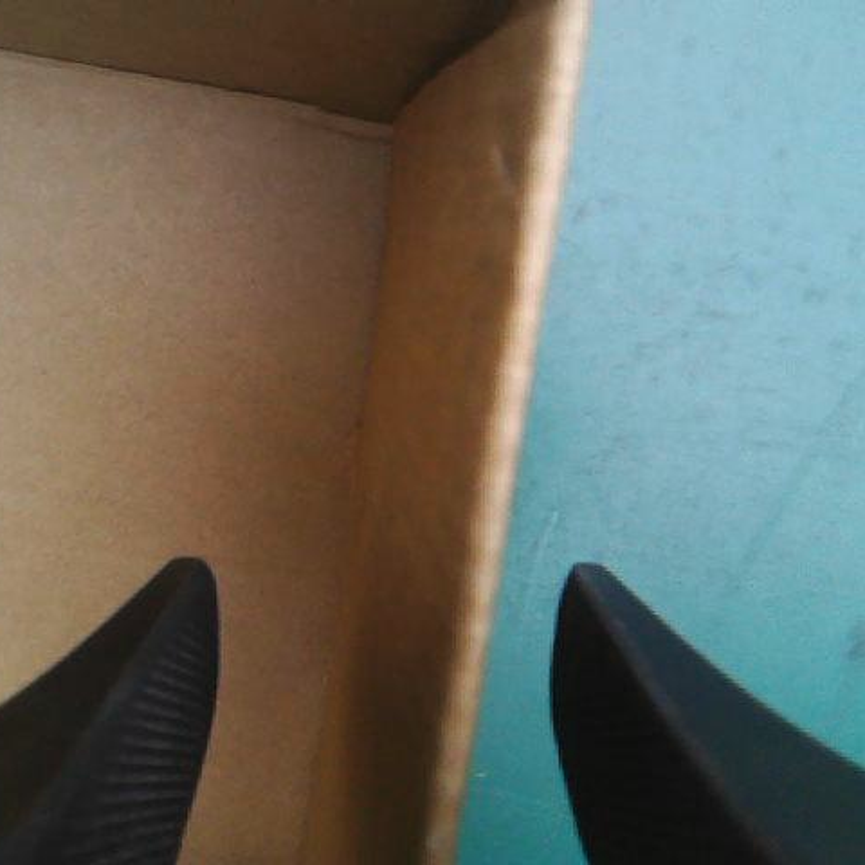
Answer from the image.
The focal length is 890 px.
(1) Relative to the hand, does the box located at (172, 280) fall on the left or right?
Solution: left
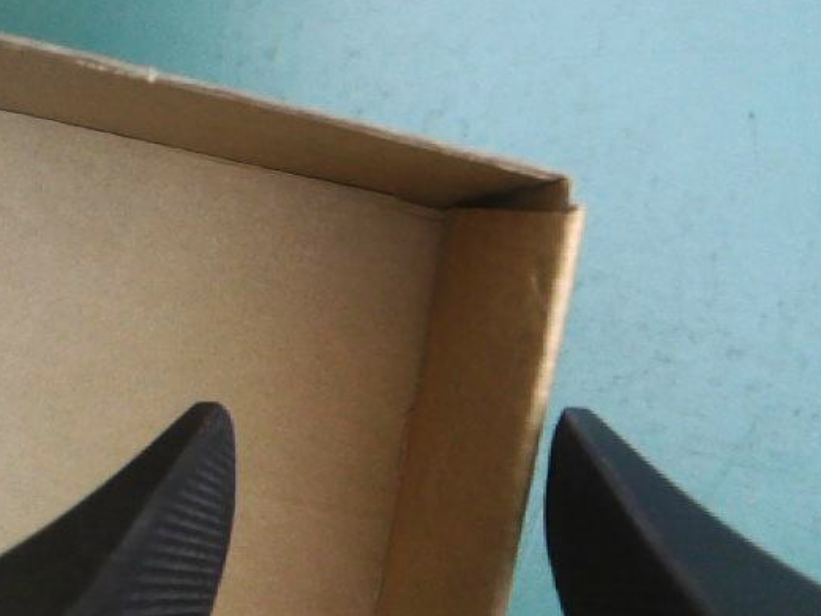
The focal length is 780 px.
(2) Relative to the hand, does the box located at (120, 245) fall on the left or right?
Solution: left
